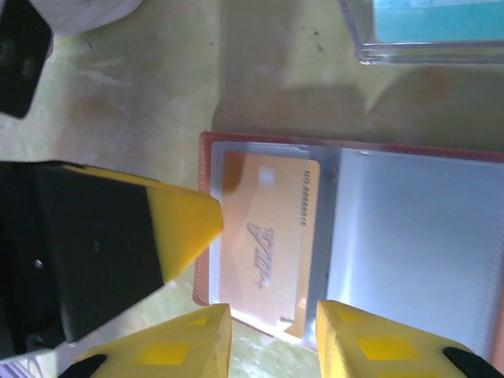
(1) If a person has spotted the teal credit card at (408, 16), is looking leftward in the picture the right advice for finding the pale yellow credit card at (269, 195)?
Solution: Yes.
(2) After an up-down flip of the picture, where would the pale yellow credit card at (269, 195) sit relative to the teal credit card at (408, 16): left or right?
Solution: Left.
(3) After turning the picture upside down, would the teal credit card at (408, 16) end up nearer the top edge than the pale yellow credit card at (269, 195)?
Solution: No.
